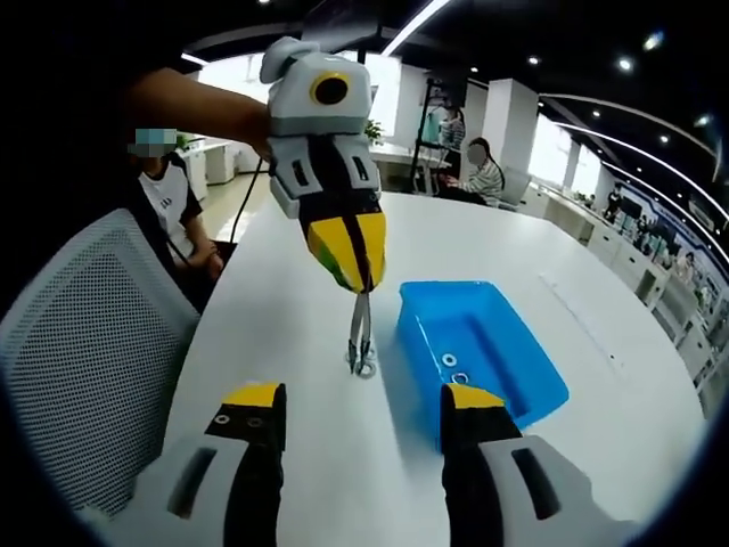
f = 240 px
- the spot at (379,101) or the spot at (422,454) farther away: The spot at (379,101)
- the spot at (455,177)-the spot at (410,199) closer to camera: The spot at (410,199)
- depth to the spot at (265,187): 3.12 metres
